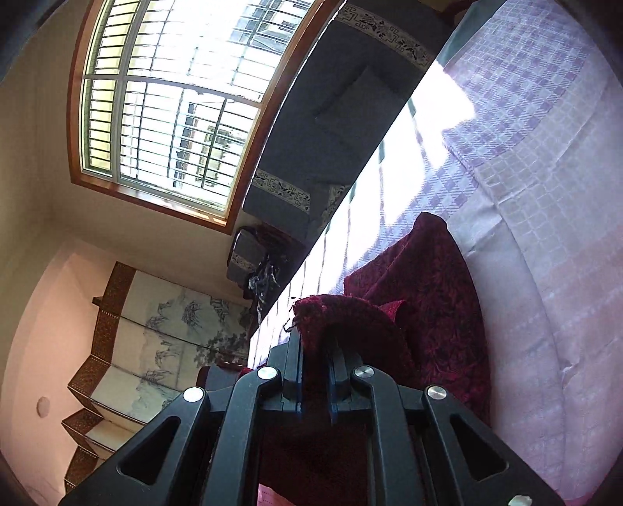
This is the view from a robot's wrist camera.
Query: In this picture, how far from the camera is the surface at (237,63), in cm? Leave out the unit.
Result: 103.1
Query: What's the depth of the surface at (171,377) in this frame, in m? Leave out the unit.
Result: 1.723
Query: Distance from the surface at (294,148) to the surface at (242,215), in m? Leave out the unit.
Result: 0.741
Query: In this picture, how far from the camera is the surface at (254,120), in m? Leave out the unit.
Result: 1.267
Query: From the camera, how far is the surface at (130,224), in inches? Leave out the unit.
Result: 66.4
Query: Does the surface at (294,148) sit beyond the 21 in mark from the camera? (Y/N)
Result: Y
